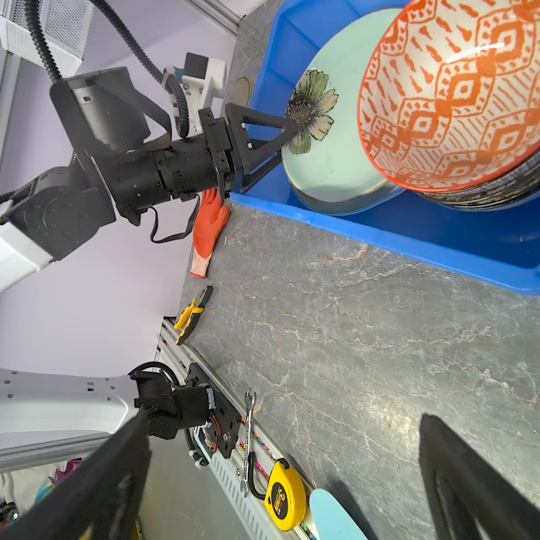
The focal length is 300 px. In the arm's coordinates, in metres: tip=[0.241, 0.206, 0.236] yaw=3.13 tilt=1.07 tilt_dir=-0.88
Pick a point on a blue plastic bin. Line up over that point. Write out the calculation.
Blue plastic bin: at (517, 248)
Going straight down, the gripper lands at: (501, 380)
Error right in the picture ≈ 0.028 m
Error up in the picture ≈ 0.093 m
Picture right, in the arm's axes = (cos(yaw), sin(yaw)) = (cos(3.13), sin(3.13)) = (-1.000, 0.012)
Picture up, in the arm's axes = (-sin(yaw), cos(yaw)) = (-0.012, -1.000)
Move = error right × picture right + error up × picture up = 0.028 × (-1.000, 0.012) + 0.093 × (-0.012, -1.000) = (-0.029, -0.093) m
Target = tip + move = (0.241, 0.206) + (-0.029, -0.093) = (0.212, 0.113) m
Distance to move = √((-0.029)² + (-0.093)²) = 0.097 m
Lined up before moving (within 0.02 m)? 0.097 ≥ 0.02, so no
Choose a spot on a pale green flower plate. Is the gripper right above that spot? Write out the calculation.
Pale green flower plate: at (337, 182)
Going straight down, the gripper lands at: (501, 380)
Error right in the picture ≈ -0.111 m
Error up in the picture ≈ 0.192 m
Picture right, in the arm's axes = (cos(yaw), sin(yaw)) = (cos(3.13), sin(3.13)) = (-1.000, 0.012)
Picture up, in the arm's axes = (-sin(yaw), cos(yaw)) = (-0.012, -1.000)
Move = error right × picture right + error up × picture up = -0.111 × (-1.000, 0.012) + 0.192 × (-0.012, -1.000) = (0.109, -0.193) m
Target = tip + move = (0.241, 0.206) + (0.109, -0.193) = (0.350, 0.013) m
Distance to move = √(0.109² + (-0.193)²) = 0.222 m
Lined up (within 0.02 m)? 0.222 ≥ 0.02, so no
